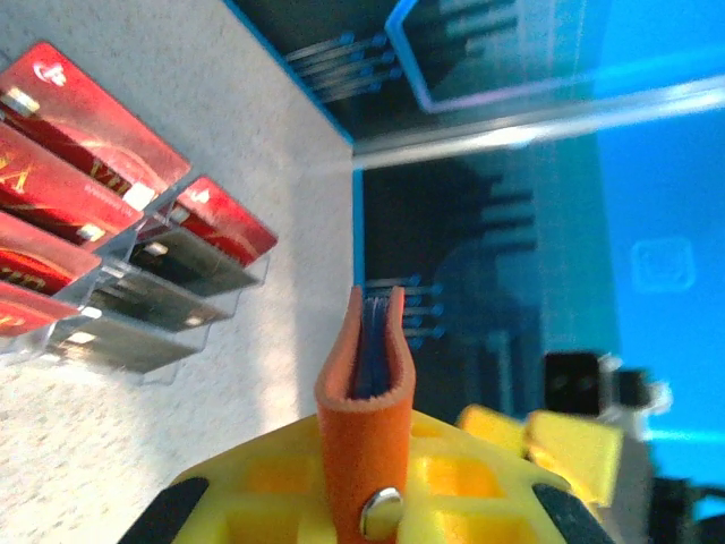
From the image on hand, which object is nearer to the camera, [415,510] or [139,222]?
[415,510]

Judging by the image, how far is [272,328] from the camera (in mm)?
512

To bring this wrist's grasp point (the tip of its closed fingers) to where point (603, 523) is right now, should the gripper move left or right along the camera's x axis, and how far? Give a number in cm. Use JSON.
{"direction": "right", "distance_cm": 9.3}

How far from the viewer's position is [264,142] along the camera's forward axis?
20.88 inches

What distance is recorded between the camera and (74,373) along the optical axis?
284 millimetres

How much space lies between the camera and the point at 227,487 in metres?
0.060

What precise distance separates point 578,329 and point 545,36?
429 mm

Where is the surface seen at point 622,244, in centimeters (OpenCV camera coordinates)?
(40.9, -4.3, 68.8)

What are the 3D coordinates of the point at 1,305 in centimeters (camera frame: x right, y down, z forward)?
(-17.9, 1.7, 21.6)

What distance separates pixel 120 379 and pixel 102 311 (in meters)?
0.089

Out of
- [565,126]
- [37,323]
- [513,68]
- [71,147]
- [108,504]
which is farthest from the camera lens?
[565,126]

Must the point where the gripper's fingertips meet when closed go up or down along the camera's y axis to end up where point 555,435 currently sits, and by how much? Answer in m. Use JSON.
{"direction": "down", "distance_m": 0.036}

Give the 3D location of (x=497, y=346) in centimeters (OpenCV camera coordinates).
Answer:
(22.5, 12.4, 73.2)

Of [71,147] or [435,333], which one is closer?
[71,147]

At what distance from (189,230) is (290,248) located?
0.977 feet

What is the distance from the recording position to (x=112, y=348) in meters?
0.283

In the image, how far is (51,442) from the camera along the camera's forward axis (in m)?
0.267

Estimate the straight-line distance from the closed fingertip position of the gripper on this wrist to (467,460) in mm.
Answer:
29

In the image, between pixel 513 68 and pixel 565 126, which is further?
pixel 565 126

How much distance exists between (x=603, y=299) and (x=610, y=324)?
3.9 cm

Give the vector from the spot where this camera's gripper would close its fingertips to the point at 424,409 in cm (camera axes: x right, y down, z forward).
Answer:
(10.5, 20.4, 66.5)

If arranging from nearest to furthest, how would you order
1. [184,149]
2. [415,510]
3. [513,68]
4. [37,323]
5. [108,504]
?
[415,510] → [37,323] → [108,504] → [184,149] → [513,68]

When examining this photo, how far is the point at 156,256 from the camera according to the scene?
27.0 cm

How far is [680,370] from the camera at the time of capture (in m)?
0.632

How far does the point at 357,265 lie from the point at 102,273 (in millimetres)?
598

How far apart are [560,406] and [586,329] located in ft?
1.549

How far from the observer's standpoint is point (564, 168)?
0.739 metres
